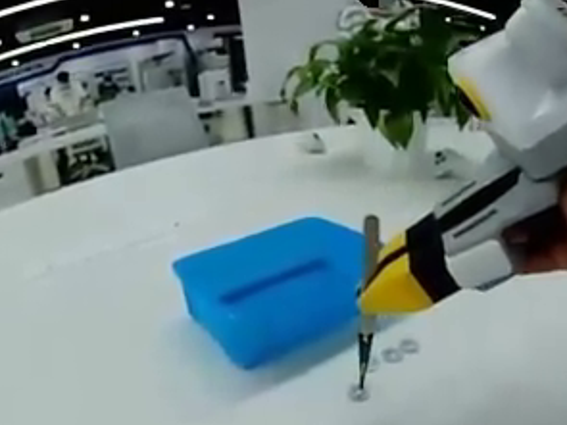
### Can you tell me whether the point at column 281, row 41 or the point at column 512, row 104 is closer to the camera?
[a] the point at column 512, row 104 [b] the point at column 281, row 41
[a] the point at column 512, row 104

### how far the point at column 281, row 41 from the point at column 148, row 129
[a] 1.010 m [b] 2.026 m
[b] 2.026 m

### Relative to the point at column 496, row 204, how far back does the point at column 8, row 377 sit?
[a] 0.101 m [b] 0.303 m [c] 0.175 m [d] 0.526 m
[a] 0.101 m

